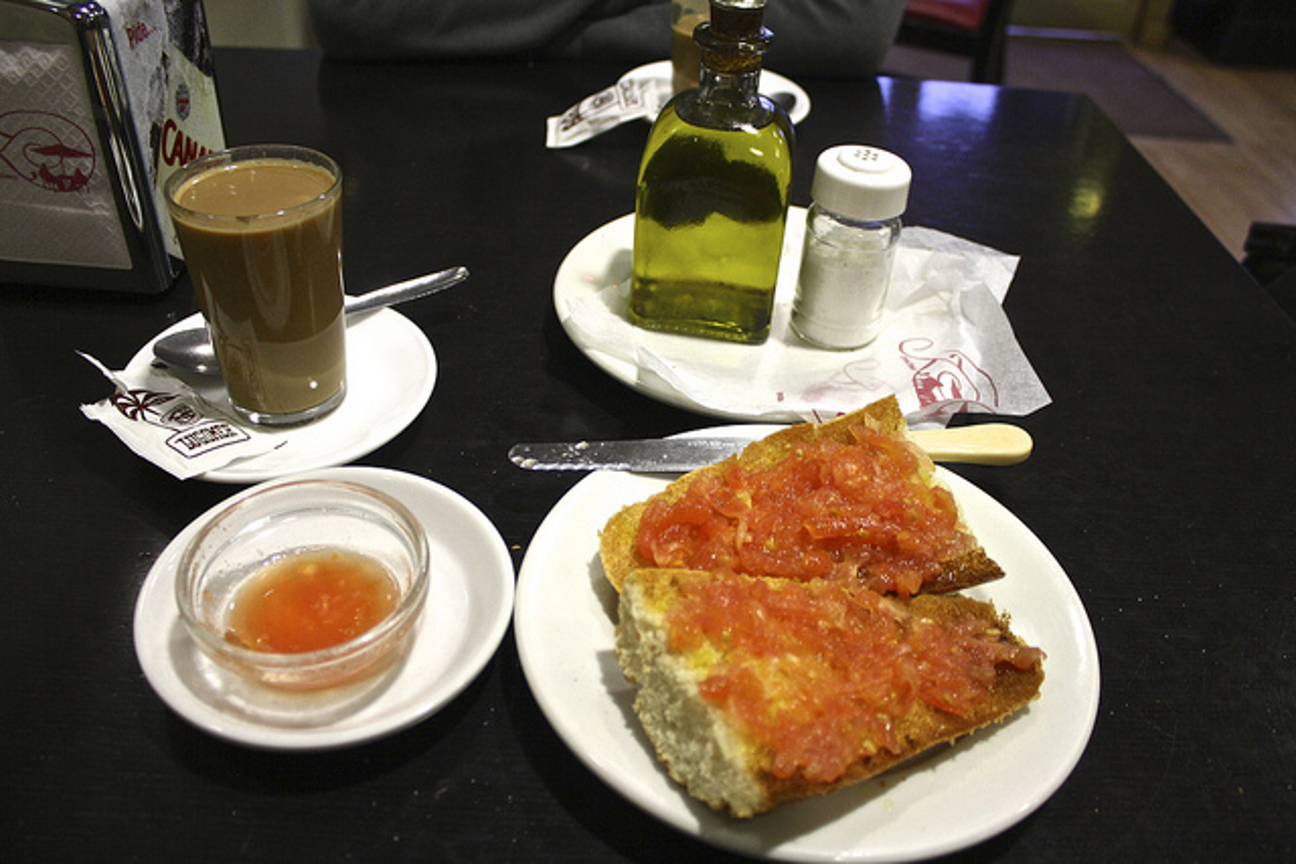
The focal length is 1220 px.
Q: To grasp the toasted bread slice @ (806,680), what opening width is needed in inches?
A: 2.6
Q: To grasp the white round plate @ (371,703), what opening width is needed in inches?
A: 4.7
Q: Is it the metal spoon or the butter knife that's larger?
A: butter knife
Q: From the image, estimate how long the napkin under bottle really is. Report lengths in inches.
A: 8.0
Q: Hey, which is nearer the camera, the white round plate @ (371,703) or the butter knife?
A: white round plate
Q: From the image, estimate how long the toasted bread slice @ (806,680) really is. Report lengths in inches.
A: 5.0
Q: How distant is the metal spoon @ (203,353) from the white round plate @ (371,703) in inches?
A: 8.1
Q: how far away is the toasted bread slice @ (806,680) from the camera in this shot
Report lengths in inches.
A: 14.8
